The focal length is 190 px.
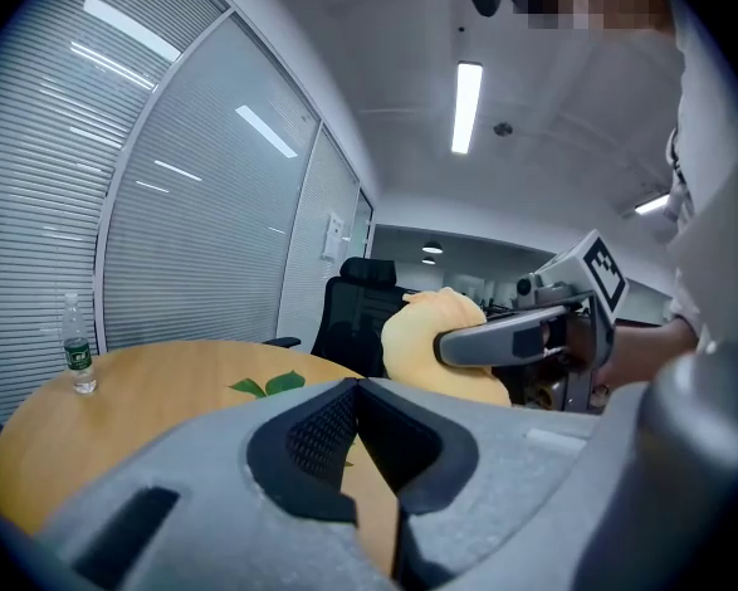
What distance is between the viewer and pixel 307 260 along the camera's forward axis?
5.350 ft

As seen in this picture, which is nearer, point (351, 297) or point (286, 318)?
point (351, 297)

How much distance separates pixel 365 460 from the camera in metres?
0.33

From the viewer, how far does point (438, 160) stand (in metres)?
2.65

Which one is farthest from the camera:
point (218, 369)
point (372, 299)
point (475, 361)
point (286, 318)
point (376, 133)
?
point (376, 133)

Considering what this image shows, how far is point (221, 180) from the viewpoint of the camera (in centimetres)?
70.4

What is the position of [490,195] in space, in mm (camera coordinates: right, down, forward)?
(2170, -1731, 2798)

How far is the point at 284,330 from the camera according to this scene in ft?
4.93

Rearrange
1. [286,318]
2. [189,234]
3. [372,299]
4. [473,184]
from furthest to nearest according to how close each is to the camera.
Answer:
[473,184] → [286,318] → [372,299] → [189,234]

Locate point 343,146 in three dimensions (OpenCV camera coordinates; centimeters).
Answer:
(-25.7, -163.4, 172.8)

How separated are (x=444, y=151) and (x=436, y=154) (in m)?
0.14

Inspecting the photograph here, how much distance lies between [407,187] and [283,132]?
8.898ft

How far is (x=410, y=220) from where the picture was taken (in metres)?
3.21

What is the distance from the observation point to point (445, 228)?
305.1 cm

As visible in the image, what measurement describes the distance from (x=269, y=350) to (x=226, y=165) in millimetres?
955

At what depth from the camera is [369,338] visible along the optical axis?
1058mm

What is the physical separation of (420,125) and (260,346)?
10.028 ft

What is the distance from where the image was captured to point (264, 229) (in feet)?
3.55

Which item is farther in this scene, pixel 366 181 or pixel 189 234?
pixel 366 181

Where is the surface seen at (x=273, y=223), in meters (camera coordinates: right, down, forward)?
(-0.647, -0.492, 1.145)

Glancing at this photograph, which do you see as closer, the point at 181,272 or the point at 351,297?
the point at 181,272

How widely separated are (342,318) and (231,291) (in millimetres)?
682

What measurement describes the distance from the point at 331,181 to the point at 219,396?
193.6cm
